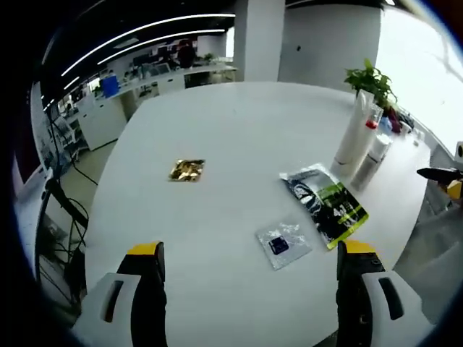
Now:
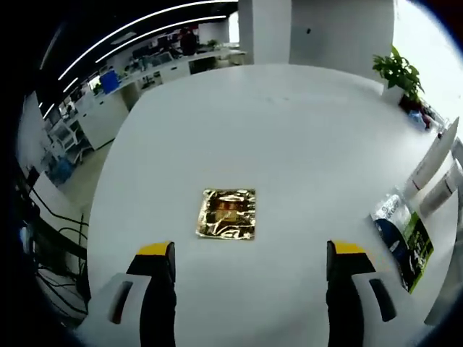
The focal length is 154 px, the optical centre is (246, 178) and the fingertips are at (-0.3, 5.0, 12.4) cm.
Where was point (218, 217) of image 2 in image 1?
[182, 171]
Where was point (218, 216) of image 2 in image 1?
[182, 171]
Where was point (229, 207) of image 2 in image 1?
[189, 166]
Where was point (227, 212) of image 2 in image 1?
[187, 169]
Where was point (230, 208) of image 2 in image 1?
[190, 167]
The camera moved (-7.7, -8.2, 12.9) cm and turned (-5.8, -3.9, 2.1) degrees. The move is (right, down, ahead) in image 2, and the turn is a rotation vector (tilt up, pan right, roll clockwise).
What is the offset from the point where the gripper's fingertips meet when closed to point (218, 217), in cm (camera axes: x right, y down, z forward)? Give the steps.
Match in image 1: (182, 171)
Lens distortion: small
With the camera's turn undone = (182, 171) rotated by (5.8, 3.9, -2.1) degrees = (193, 158)
Disparity in y = 158 - 217 = -59 px
Pixels from centre = 158 - 178 = -20 px
Depth = (focal length × move down - pixels from centre × move ahead) / disparity = (154 × (-8.2) - (-20) × 12.9) / (-59) = (-1262.8 - (-258)) / (-59) = -1004.8 / (-59) = 17.0 cm
Right of the camera ≈ -3.2 cm
Down from the camera ≈ 4.5 cm
From the fingertips = (right, down, depth) - fingertips = (-3.2, 4.5, 17.0) - (-0.3, 5.0, 12.4) = (-2.9, -0.5, 4.6) cm
Between the fingers? no
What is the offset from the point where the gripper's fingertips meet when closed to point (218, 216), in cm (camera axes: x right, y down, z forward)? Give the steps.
Match in image 1: (182, 171)
Lens distortion: small
With the camera's turn undone = (182, 171) rotated by (5.8, 3.9, -2.1) degrees = (193, 158)
Disparity in y = 158 - 216 = -58 px
Pixels from centre = 158 - 178 = -20 px
Depth = (focal length × move down - pixels from centre × move ahead) / disparity = (154 × (-8.2) - (-20) × 12.9) / (-58) = (-1262.8 - (-258)) / (-58) = -1004.8 / (-58) = 17.3 cm
Right of the camera ≈ -3.3 cm
Down from the camera ≈ 4.4 cm
From the fingertips = (right, down, depth) - fingertips = (-3.3, 4.4, 17.3) - (-0.3, 5.0, 12.4) = (-3.0, -0.6, 4.9) cm
Between the fingers? no
